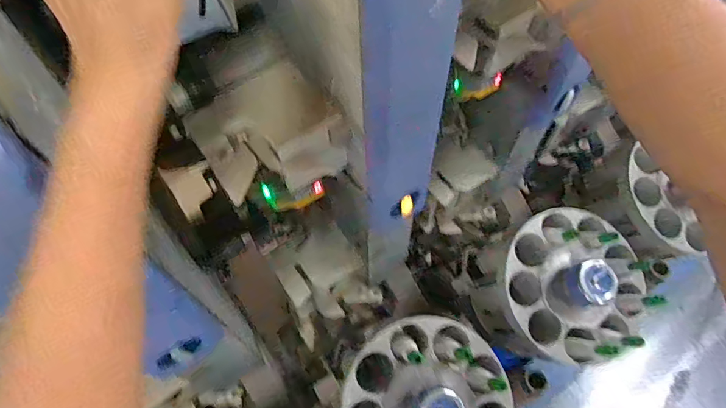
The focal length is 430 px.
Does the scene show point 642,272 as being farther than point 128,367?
Yes

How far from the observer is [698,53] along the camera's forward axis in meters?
0.208

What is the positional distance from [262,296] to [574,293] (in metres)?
0.530

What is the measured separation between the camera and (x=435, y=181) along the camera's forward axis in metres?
0.812

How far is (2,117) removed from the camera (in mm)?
235

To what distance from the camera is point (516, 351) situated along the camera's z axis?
75.8 centimetres

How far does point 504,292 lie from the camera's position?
679 millimetres

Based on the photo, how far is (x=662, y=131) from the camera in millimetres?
252

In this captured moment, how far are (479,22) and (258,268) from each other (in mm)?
549

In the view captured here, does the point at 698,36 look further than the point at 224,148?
No

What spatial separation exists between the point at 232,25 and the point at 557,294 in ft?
1.939

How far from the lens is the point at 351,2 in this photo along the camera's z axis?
0.324 metres

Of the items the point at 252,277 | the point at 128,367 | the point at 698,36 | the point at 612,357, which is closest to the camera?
the point at 698,36

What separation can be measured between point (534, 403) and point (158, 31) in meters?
0.701

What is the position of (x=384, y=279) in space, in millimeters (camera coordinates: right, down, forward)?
(41, 147, 841)

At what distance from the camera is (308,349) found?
32.39 inches

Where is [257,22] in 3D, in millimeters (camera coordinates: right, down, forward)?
(-112, -194, 463)

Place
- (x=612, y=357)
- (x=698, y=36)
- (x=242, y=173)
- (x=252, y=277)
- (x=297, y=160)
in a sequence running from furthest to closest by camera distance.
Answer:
(x=252, y=277) → (x=612, y=357) → (x=297, y=160) → (x=242, y=173) → (x=698, y=36)

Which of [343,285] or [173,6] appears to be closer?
[173,6]

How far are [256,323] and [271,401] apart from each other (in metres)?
0.136

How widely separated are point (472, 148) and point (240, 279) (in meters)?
0.486

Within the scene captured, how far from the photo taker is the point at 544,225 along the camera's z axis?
2.420 feet

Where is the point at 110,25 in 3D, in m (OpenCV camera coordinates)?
(-0.110, -0.077, 0.188)
